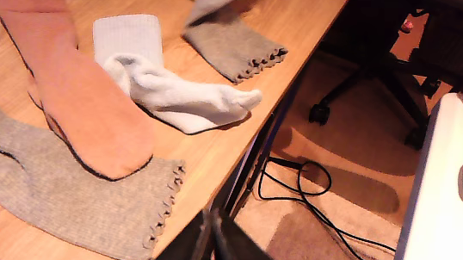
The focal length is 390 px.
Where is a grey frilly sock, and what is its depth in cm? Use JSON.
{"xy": [55, 178], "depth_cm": 29.0}
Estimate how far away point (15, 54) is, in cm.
37.7
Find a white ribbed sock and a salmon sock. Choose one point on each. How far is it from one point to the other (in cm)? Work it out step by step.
White ribbed sock: pixel (167, 80), depth ~ 33.2 cm
Salmon sock: pixel (76, 89), depth ~ 32.5 cm
Offset in the image plane ~ 7.6 cm
Depth offset = 33.2 - 32.5 = 0.7 cm
Total distance = sqrt(offset in the image plane**2 + depth offset**2) = sqrt(7.6**2 + 0.7**2) = 7.6 cm
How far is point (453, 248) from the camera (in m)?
0.302
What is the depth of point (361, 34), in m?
1.566
